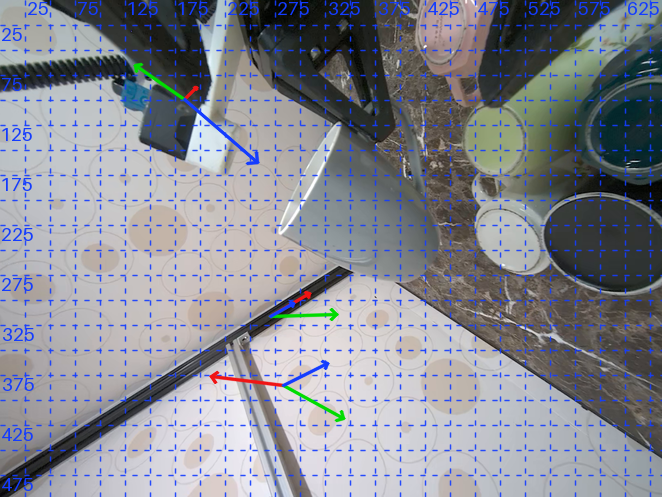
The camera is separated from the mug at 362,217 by 16.8 centimeters.
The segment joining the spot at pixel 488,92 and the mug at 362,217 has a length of 9.1 centimeters.
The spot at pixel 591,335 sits 32.8 centimeters from the camera.
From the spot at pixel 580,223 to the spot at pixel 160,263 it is 71.3 centimeters.
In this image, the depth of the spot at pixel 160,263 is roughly 63.5 centimeters.
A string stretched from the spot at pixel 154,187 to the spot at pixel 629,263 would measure 70.8 centimeters.
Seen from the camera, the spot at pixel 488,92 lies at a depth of 8.9 centimeters.
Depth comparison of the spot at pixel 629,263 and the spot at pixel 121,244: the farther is the spot at pixel 121,244.
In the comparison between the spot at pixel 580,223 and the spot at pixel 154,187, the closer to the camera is the spot at pixel 580,223.
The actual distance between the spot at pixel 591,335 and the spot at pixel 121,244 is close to 80.2 centimeters.
